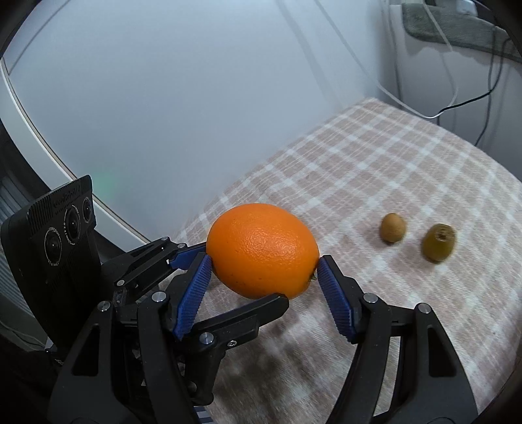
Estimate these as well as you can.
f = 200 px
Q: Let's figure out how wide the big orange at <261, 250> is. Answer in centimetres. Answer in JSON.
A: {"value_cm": 6.8}
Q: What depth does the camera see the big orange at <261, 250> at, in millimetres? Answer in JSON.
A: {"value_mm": 105}
